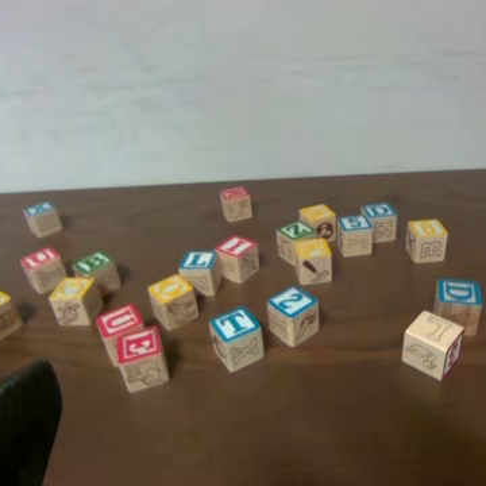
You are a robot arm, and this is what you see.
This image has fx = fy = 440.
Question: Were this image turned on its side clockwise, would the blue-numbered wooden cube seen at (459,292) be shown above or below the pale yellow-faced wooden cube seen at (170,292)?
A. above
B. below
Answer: B. below

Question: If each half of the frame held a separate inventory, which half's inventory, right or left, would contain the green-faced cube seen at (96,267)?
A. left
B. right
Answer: A. left

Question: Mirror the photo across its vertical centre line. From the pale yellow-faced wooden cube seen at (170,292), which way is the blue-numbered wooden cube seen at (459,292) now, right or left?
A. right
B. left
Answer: B. left

